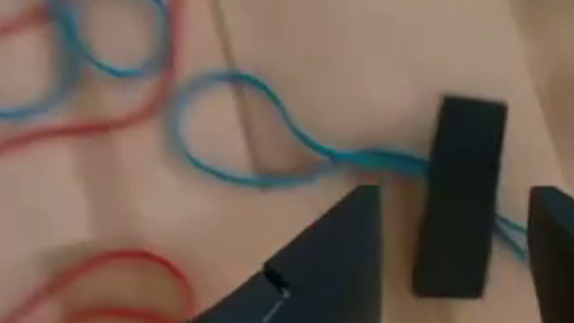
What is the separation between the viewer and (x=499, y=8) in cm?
19.1

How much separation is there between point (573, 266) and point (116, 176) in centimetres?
13.3

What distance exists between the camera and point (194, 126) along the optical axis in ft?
0.61

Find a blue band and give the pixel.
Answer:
(244, 134)

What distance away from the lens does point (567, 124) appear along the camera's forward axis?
0.19m

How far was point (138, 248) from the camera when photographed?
185 mm

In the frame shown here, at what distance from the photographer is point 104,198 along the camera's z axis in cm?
18.5

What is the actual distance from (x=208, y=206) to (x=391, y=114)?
57mm

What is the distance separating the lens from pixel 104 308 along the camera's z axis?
183 mm

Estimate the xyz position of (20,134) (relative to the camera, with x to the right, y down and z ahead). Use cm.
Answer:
(-6.9, -0.8, 18.6)

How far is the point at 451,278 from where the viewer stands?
7.04 inches

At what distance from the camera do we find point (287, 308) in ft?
0.22

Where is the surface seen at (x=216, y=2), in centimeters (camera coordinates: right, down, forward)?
(-2.0, -4.6, 19.0)

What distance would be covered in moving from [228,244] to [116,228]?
29 mm

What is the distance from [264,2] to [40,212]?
0.08m

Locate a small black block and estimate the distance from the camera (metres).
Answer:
[459, 224], 0.178 metres
